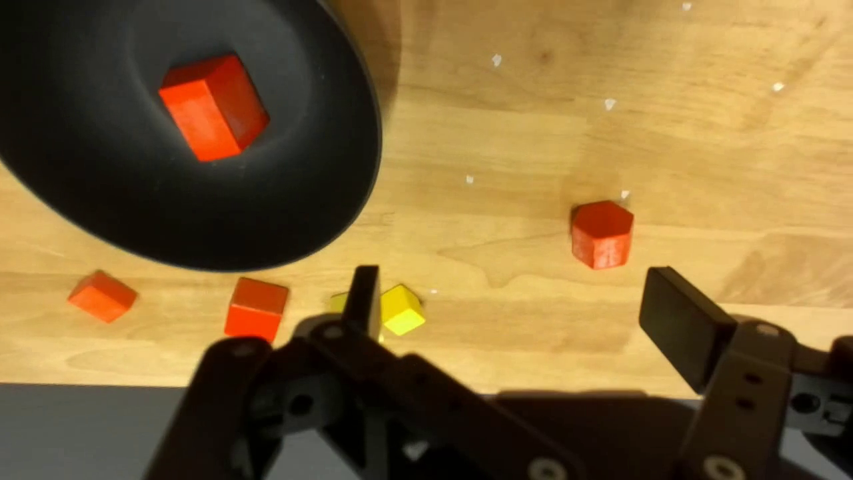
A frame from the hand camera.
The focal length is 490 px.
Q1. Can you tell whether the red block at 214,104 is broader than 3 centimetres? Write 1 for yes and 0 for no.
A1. 1

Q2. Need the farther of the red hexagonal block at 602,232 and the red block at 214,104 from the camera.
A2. the red hexagonal block

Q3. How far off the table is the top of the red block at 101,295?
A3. 2.0 centimetres

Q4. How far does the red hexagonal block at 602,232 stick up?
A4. 3.7 centimetres

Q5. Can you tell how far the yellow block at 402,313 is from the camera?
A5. 36.9 centimetres

